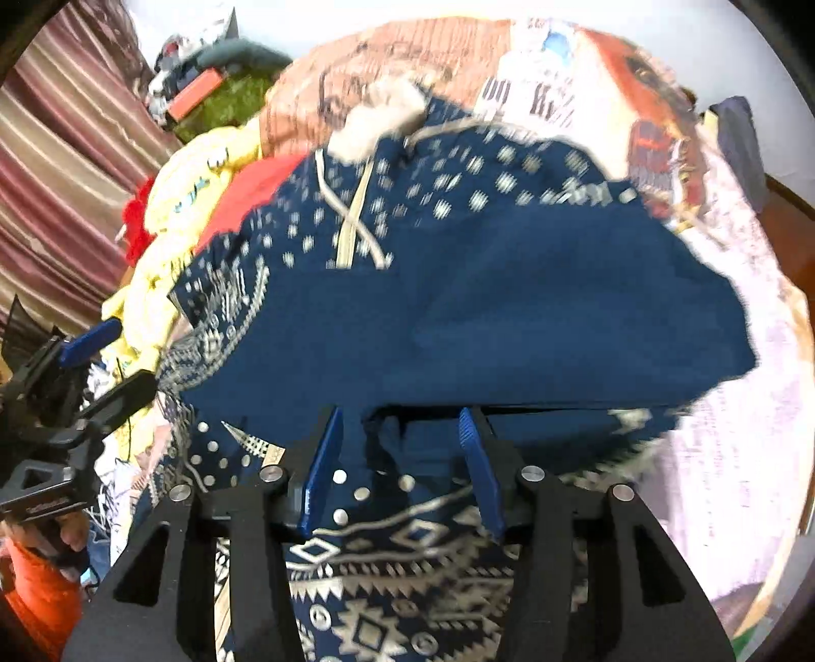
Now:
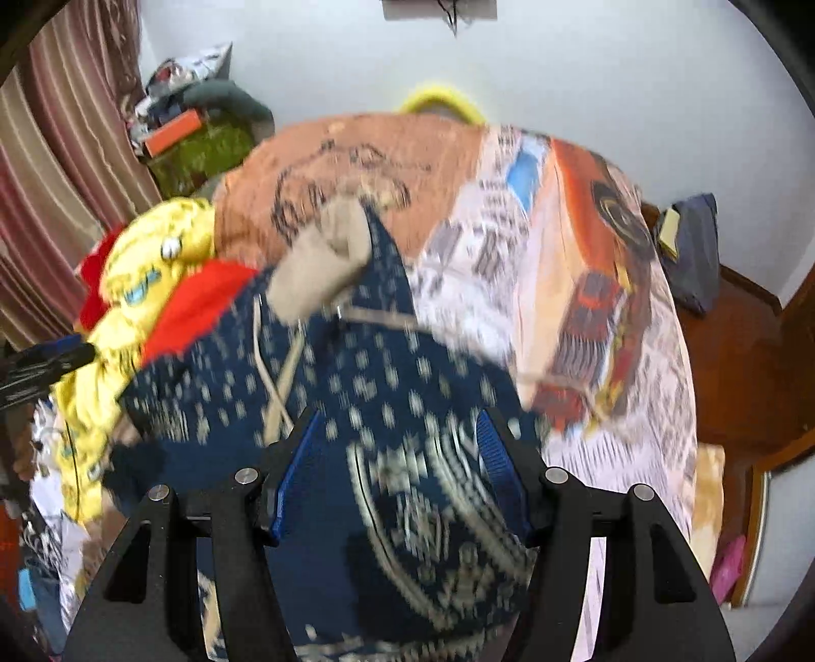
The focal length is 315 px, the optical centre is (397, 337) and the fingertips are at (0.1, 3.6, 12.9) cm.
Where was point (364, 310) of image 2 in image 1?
[432, 127]
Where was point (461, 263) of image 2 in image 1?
[516, 105]
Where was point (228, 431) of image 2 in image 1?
[292, 270]
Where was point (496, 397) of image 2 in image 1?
[586, 165]
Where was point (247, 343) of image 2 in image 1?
[312, 186]
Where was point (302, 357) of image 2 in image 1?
[373, 176]
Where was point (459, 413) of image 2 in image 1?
[553, 187]
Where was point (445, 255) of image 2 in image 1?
[500, 98]
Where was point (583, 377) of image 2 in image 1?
[659, 192]
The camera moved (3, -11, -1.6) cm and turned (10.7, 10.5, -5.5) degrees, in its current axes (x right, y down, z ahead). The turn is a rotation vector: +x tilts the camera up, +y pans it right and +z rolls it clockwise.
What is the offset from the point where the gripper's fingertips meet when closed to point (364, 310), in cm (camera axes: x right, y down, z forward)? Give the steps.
In image 1: (432, 127)
Lens distortion: too large to triangulate
Depth ~ 28.7 cm
Right of the camera = (x - centre x) * depth / focal length = (364 - 397) * 28.7 / 315 = -3.0 cm
Down from the camera = (y - centre y) * depth / focal length = (310 - 337) * 28.7 / 315 = -2.5 cm
From the fingertips = (right, down, depth) - fingertips = (-3.0, -2.5, 28.7) - (0.1, 3.6, 12.9) = (-3.1, -6.1, 15.8) cm
Between the fingers? no
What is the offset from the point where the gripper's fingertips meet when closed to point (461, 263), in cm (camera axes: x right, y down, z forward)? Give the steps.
In image 1: (516, 105)
Lens distortion: too large to triangulate
Depth ~ 34.7 cm
Right of the camera ~ 7.3 cm
Down from the camera ~ -8.5 cm
From the fingertips = (right, down, depth) - fingertips = (7.3, -8.5, 34.7) - (0.1, 3.6, 12.9) = (7.2, -12.1, 21.8) cm
Between the fingers? no
